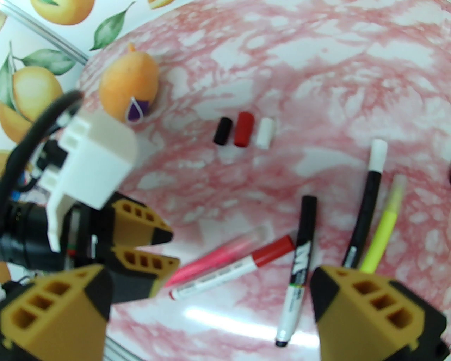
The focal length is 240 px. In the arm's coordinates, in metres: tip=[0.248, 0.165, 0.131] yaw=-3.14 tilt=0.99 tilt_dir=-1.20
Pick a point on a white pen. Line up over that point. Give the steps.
White pen: at (290, 316)
Going straight down, the gripper lands at: (284, 273)
Gap right in the image ≈ 0.009 m
Gap up in the image ≈ -0.041 m
Image right, in the arm's axes = (cos(yaw), sin(yaw)) = (cos(-3.14), sin(-3.14)) = (-1.000, -0.002)
Image up, in the arm's axes = (-sin(yaw), cos(yaw)) = (0.002, -1.000)
Move = gap right · image right + gap up · image up = 0.009 · (-1.000, -0.002) + (-0.041) · (0.002, -1.000) = (-0.009, 0.041) m
Goal = tip + move = (0.248, 0.165) + (-0.009, 0.041) = (0.239, 0.206) m
Length of the move = √((-0.009)² + 0.041²) = 0.042 m
Lined up before moving (within 0.02 m)? 0.042 ≥ 0.02, so no
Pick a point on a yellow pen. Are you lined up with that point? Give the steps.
Yellow pen: at (381, 238)
Going straight down, the gripper lands at: (284, 273)
Gap right in the image ≈ 0.093 m
Gap up in the image ≈ 0.016 m
Image right, in the arm's axes = (cos(yaw), sin(yaw)) = (cos(-3.14), sin(-3.14)) = (-1.000, -0.002)
Image up, in the arm's axes = (-sin(yaw), cos(yaw)) = (0.002, -1.000)
Move = gap right · image right + gap up · image up = 0.093 · (-1.000, -0.002) + 0.016 · (0.002, -1.000) = (-0.093, -0.016) m
Goal = tip + move = (0.248, 0.165) + (-0.093, -0.016) = (0.155, 0.149) m
Length of the move = √((-0.093)² + (-0.016)²) = 0.094 m
Lined up (within 0.02 m)? 0.094 ≥ 0.02, so no
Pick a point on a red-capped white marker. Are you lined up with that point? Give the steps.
Red-capped white marker: at (265, 255)
Going straight down, the gripper lands at: (284, 273)
Gap right in the image ≈ -0.013 m
Gap up in the image ≈ 0.019 m
Image right, in the arm's axes = (cos(yaw), sin(yaw)) = (cos(-3.14), sin(-3.14)) = (-1.000, -0.002)
Image up, in the arm's axes = (-sin(yaw), cos(yaw)) = (0.002, -1.000)
Move = gap right · image right + gap up · image up = -0.013 · (-1.000, -0.002) + 0.019 · (0.002, -1.000) = (0.013, -0.019) m
Goal = tip + move = (0.248, 0.165) + (0.013, -0.019) = (0.261, 0.146) m
Length of the move = √(0.013² + (-0.019)²) = 0.023 m
Lined up (within 0.02 m)? 0.023 ≥ 0.02, so no
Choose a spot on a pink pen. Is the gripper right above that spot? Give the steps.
Pink pen: at (243, 245)
Going straight down, the gripper lands at: (284, 273)
Gap right in the image ≈ -0.036 m
Gap up in the image ≈ 0.030 m
Image right, in the arm's axes = (cos(yaw), sin(yaw)) = (cos(-3.14), sin(-3.14)) = (-1.000, -0.002)
Image up, in the arm's axes = (-sin(yaw), cos(yaw)) = (0.002, -1.000)
Move = gap right · image right + gap up · image up = -0.036 · (-1.000, -0.002) + 0.030 · (0.002, -1.000) = (0.036, -0.030) m
Goal = tip + move = (0.248, 0.165) + (0.036, -0.030) = (0.284, 0.135) m
Length of the move = √(0.036² + (-0.030)²) = 0.047 m
Lined up (within 0.02 m)? 0.047 ≥ 0.02, so no
